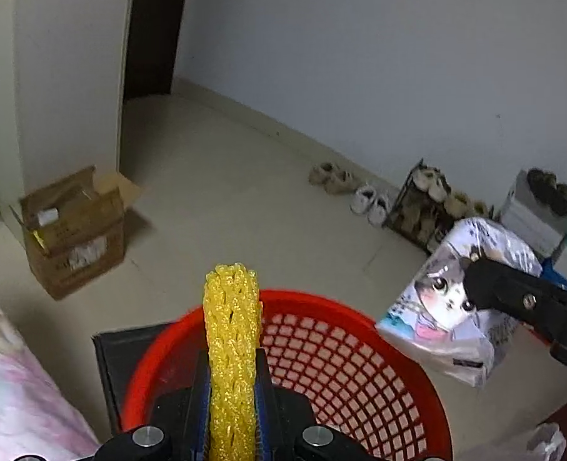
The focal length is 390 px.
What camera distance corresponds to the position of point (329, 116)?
6.152ft

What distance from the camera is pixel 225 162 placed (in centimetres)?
172.0

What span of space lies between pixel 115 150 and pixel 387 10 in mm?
1291

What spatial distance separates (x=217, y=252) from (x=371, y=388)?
101.8 centimetres

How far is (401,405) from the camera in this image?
0.254m

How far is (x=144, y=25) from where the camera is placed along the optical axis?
181.8cm

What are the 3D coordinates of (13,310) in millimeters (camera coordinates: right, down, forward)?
(-725, 205, 841)

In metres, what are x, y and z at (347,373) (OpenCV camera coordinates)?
(0.054, 0.111, 0.289)

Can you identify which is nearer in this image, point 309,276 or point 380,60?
point 309,276

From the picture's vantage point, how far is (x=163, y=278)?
1098 mm

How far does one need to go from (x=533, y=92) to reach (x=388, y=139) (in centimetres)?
74.4

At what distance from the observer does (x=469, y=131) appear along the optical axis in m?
1.526

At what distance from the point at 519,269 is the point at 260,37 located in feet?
6.620

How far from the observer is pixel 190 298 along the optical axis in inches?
42.28

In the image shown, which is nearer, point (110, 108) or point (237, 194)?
point (110, 108)

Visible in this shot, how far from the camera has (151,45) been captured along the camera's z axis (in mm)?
1937

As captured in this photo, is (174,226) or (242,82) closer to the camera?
(174,226)

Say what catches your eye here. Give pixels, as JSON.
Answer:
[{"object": "yellow foam net sleeve", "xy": [231, 328]}, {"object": "round red plastic mesh basket", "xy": [351, 354]}]
